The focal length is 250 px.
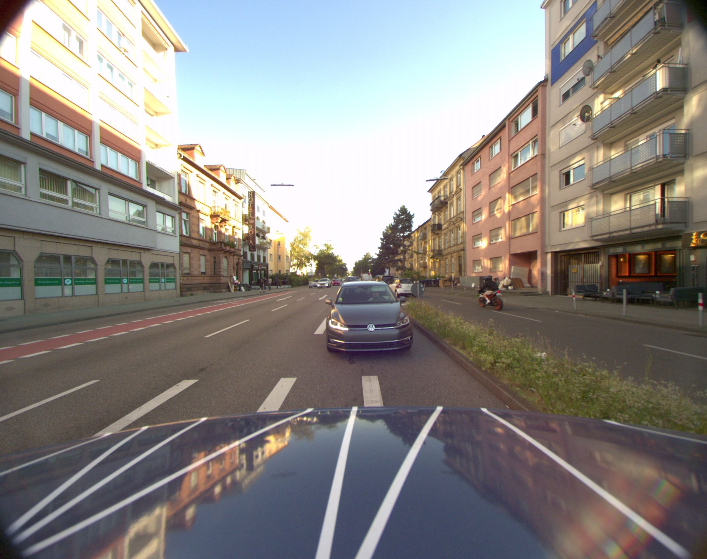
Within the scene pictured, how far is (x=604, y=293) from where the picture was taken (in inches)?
509

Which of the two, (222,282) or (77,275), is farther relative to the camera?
(222,282)

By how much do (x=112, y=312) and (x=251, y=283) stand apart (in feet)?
80.6

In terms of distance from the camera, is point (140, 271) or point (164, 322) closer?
point (164, 322)

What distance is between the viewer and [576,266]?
1662 centimetres

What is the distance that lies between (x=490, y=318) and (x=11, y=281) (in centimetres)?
2144

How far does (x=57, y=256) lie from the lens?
1336 centimetres

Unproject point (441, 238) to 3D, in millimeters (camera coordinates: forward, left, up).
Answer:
(39809, -13948, 6558)

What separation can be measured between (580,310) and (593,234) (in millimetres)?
5148

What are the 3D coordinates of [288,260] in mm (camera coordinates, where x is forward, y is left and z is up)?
(54346, 14053, 4073)

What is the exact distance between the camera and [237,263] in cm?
3397

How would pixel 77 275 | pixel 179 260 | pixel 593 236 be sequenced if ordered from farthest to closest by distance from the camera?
pixel 179 260 → pixel 77 275 → pixel 593 236

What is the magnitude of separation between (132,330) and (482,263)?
29.1 meters

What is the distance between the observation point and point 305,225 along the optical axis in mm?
57993

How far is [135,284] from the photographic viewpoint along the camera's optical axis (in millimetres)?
18082

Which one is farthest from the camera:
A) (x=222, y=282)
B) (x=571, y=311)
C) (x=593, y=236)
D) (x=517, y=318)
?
(x=222, y=282)

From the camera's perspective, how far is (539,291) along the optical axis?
1844cm

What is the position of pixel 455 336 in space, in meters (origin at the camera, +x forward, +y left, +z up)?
(5.28, -2.15, -1.22)

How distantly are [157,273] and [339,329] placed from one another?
21.6 meters

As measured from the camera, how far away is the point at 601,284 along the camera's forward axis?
14.3 m

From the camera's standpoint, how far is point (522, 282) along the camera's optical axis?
2149cm

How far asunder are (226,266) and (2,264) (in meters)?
17.9

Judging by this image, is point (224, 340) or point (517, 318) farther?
point (517, 318)
